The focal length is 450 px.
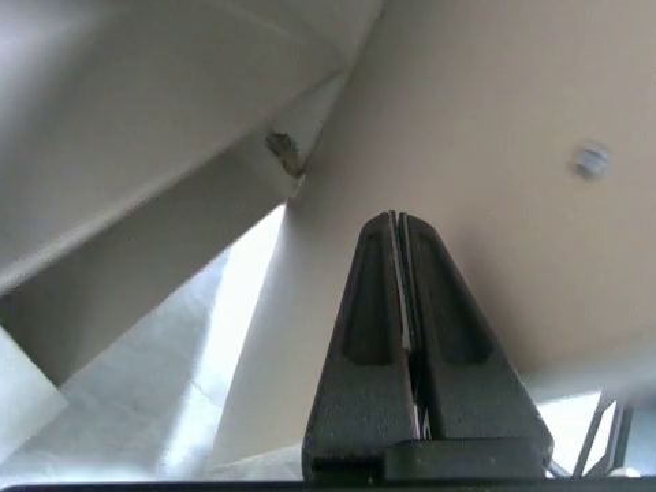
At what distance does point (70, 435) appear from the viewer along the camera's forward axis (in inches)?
22.96

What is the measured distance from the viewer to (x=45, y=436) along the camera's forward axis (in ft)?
1.89

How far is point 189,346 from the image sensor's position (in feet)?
2.24

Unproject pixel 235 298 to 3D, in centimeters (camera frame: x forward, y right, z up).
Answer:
(73.9, -14.8, -8.6)

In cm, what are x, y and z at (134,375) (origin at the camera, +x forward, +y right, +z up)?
(63.7, -26.6, -17.9)

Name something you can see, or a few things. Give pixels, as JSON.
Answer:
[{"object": "beige panel", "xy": [585, 205]}, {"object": "pale panel", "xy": [614, 82]}]

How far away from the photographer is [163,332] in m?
0.67

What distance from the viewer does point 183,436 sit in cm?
63.7

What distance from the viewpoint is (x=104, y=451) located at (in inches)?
23.33

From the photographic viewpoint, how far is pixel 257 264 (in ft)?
2.56

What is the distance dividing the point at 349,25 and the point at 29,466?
63.2cm

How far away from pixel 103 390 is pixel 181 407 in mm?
104

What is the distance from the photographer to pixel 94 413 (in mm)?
602

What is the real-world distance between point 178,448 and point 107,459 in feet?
0.28
